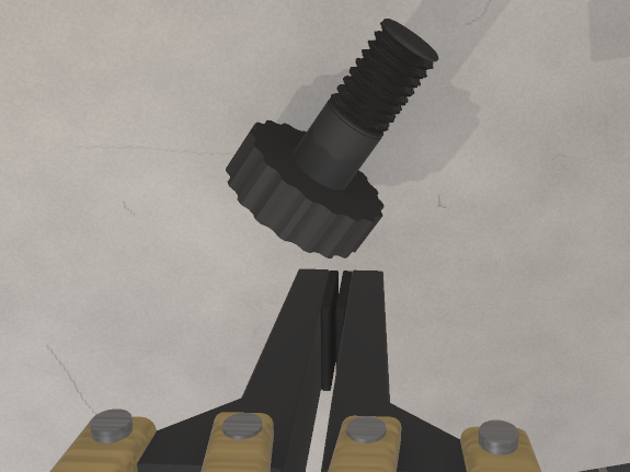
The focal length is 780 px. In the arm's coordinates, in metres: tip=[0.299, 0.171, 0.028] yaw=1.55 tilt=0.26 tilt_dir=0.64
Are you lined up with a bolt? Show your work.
Bolt: pixel (331, 151)
Going straight down, the gripper lands at: (322, 182)
Error right in the picture ≈ 0.003 m
Error up in the picture ≈ 0.008 m
Picture right, in the arm's axes = (cos(yaw), sin(yaw)) = (cos(1.55), sin(1.55)) = (0.021, 1.000)
Picture up, in the arm's axes = (-sin(yaw), cos(yaw)) = (-1.000, 0.021)
Move = error right · picture right + error up · picture up = 0.003 · (0.021, 1.000) + 0.008 · (-1.000, 0.021) = (-0.008, 0.003) m
Target = tip + move = (0.299, 0.171) + (-0.008, 0.003) = (0.291, 0.174) m
Distance to move = √((-0.008)² + 0.003²) = 0.009 m
Lined up (within 0.02 m)? 0.009 < 0.02, so yes
